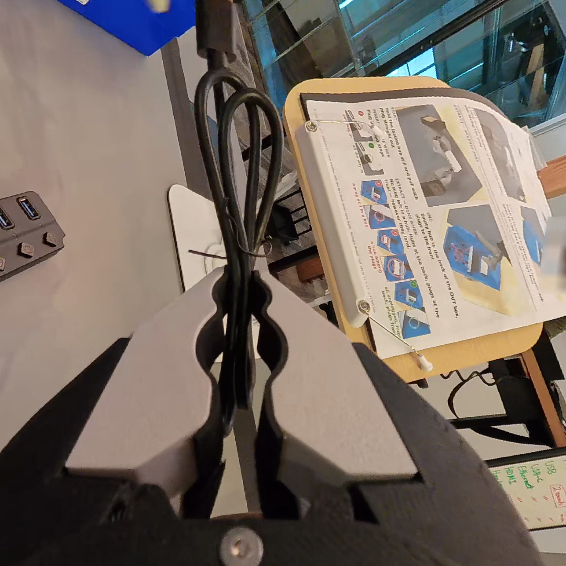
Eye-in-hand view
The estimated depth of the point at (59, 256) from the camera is 0.265 m.
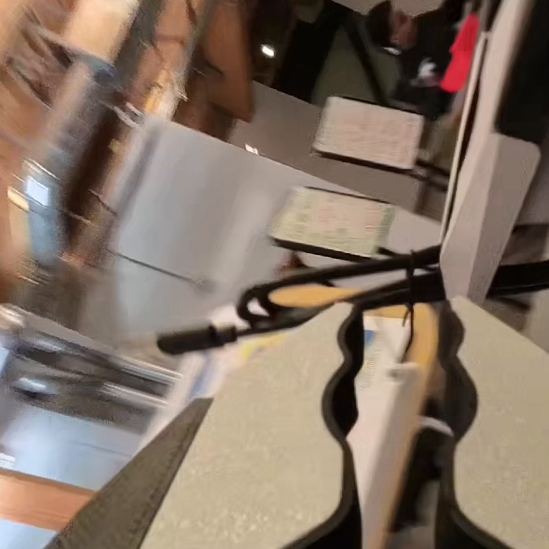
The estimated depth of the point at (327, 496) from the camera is 0.070 m.
